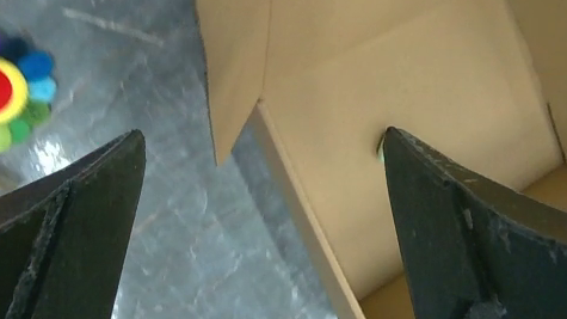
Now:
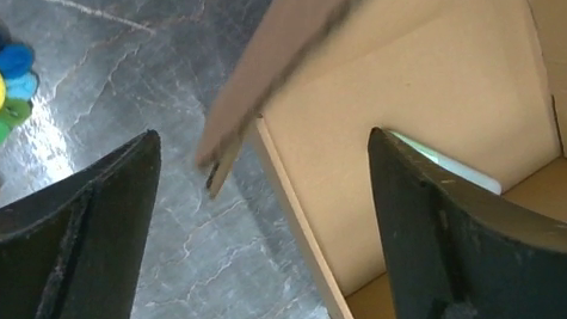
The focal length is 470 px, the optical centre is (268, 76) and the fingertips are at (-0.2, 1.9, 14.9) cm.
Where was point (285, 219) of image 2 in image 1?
[291, 223]
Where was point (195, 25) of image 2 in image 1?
[199, 36]
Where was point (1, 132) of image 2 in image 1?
[23, 130]
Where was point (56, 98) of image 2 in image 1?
[73, 102]
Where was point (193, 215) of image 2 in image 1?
[200, 217]
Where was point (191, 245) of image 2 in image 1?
[198, 248]
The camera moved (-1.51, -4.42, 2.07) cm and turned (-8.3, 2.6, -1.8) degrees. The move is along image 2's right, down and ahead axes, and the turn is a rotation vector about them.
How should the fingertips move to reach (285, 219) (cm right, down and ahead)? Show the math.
In image 1: (291, 223)
Lens distortion: small
With the camera's turn undone = (291, 223) rotated by (8.3, -2.6, 1.8) degrees = (266, 151)
Shift in y = 151 - 219 = -68 px
Pixels from centre = 151 - 76 = 75 px
Depth = (focal length · move down - pixels from centre · move ahead) / shift = (470 · (-4.42) - 75 · 2.07) / (-68) = (-2077.4 - 155.25) / (-68) = -2232.65 / (-68) = 32.8 cm
Right of the camera = (x - centre x) · depth / focal length = (285 - 268) · 32.8 / 470 = 1.2 cm
Down from the camera = (y - centre y) · depth / focal length = (219 - 76) · 32.8 / 470 = 10.0 cm
Offset = (right, down, depth) - fingertips = (1.2, 10.0, 32.8) - (-0.2, 1.9, 14.9) = (1.4, 8.1, 17.9) cm
Between the fingers? no
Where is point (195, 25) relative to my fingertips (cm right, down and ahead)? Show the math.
In image 1: (199, 36)
Lens distortion: small
With the camera's turn undone = (199, 36) rotated by (8.3, -2.6, 1.8) degrees = (178, -37)
Shift in y = -37 - 25 = -62 px
Pixels from centre = -37 - 76 = -113 px
Depth = (focal length · move down - pixels from centre · move ahead) / shift = (470 · (-4.42) - (-113) · 2.07) / (-62) = (-2077.4 - (-233.91)) / (-62) = -1843.49 / (-62) = 29.7 cm
Right of the camera = (x - centre x) · depth / focal length = (195 - 268) · 29.7 / 470 = -4.6 cm
Down from the camera = (y - centre y) · depth / focal length = (25 - 76) · 29.7 / 470 = -3.2 cm
Offset = (right, down, depth) - fingertips = (-4.6, -3.2, 29.7) - (-0.2, 1.9, 14.9) = (-4.4, -5.1, 14.8) cm
Between the fingers? no
